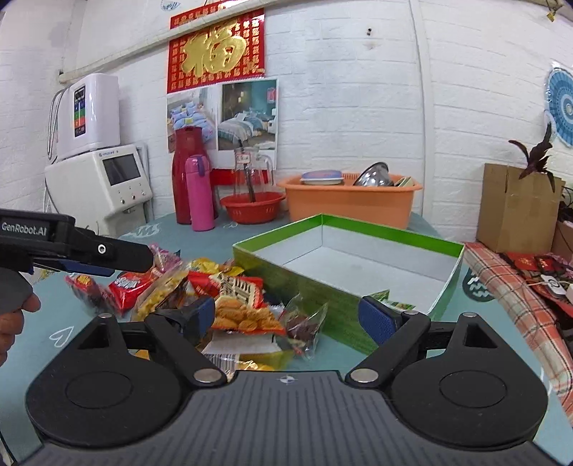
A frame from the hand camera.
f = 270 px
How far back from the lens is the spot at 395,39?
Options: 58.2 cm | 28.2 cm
58.2 cm
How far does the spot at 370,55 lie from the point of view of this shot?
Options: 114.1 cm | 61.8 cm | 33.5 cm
61.8 cm
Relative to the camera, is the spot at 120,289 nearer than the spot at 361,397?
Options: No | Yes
No
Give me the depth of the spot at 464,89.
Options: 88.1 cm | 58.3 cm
58.3 cm
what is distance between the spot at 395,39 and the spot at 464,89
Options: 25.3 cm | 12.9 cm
25.3 cm
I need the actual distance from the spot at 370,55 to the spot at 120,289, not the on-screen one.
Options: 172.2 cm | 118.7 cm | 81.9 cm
81.9 cm
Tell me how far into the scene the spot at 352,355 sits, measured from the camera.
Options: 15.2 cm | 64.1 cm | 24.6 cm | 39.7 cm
24.6 cm
